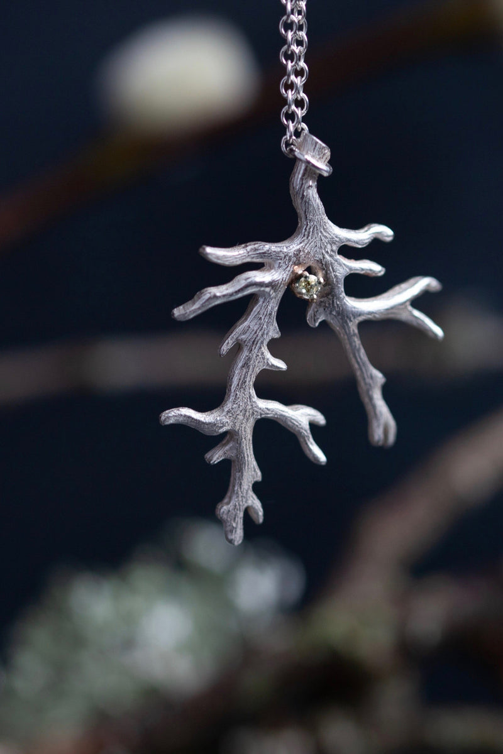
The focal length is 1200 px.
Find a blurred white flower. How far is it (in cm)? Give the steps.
Pixel: (178, 76)
Endpoints: (99, 93), (254, 60)
Apparent size = sqrt((254 - 99)^2 + (93 - 60)^2) = 158 px
True size ≈ 2.3 cm
Distance = focal length * true size / apparent size = 1200 * 2.3 / 158 = 17.5 cm
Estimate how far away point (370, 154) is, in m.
0.20
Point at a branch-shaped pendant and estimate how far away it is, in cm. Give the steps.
Pixel: (263, 328)
Endpoints: (227, 539), (329, 153)
Apparent size = sqrt((329 - 227)^2 + (539 - 153)^2) = 399 px
True size ≈ 3.5 cm
Distance = focal length * true size / apparent size = 1200 * 3.5 / 399 = 10.5 cm
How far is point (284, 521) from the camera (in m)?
0.21
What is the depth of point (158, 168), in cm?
18.5
